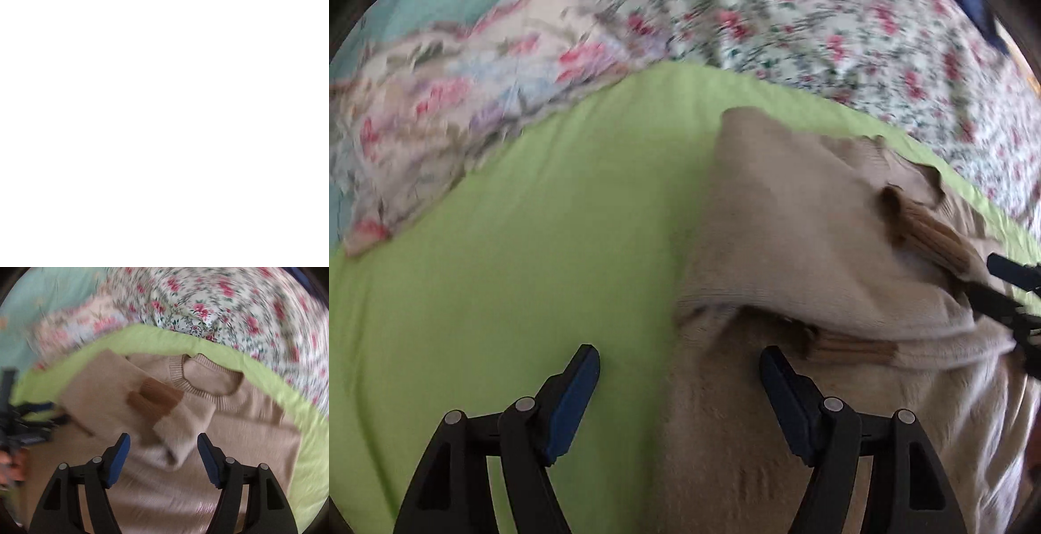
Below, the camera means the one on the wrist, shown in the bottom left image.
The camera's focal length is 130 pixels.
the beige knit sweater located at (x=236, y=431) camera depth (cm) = 16.4
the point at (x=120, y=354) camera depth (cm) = 30.2
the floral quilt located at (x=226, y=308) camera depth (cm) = 23.4
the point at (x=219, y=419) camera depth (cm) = 17.7
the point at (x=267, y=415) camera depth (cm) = 17.5
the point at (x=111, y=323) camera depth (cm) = 37.3
